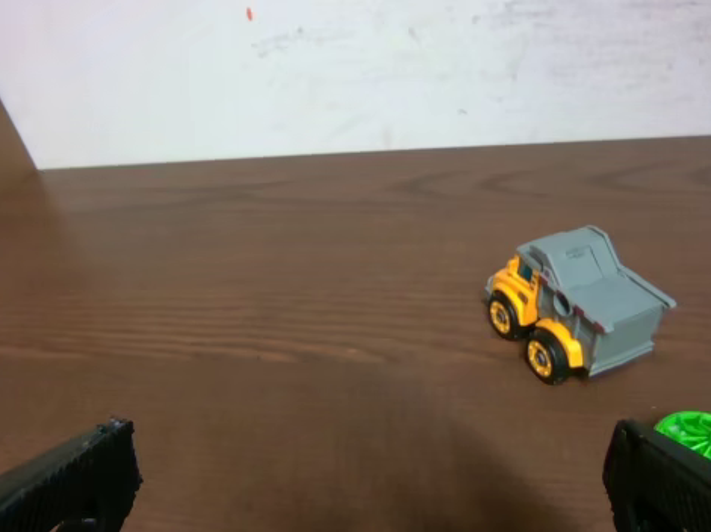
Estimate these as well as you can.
Suppose the green disc stays put and the truck gets nudged toward it. Seen from the camera, does the truck slide left or right? Right.
If the left half of the photo were blacked out, could you still see the green disc? Yes.
Sliding the camera sideways to centre the truck, which way should it move, left or right? Right.
